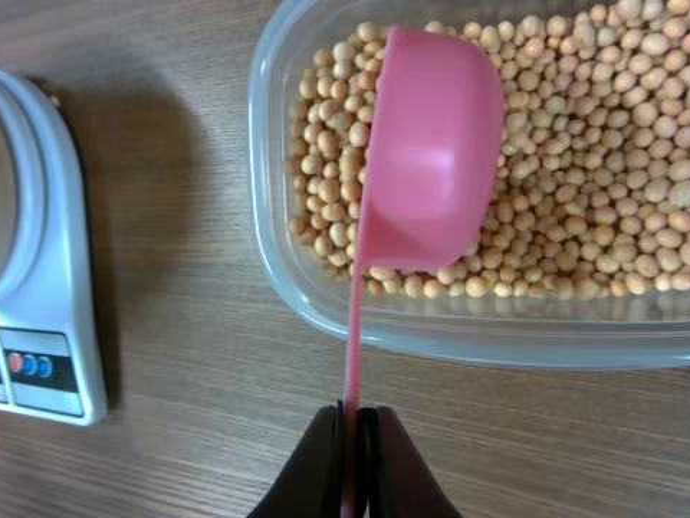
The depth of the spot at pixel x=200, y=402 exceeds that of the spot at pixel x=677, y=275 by 12.8 centimetres.
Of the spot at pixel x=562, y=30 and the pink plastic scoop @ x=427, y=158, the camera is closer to the pink plastic scoop @ x=427, y=158.
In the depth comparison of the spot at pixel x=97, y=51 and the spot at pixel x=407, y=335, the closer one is the spot at pixel x=407, y=335.
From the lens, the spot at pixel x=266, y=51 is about 14.6 centimetres away.
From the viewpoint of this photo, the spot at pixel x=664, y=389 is 17.4 centimetres away.
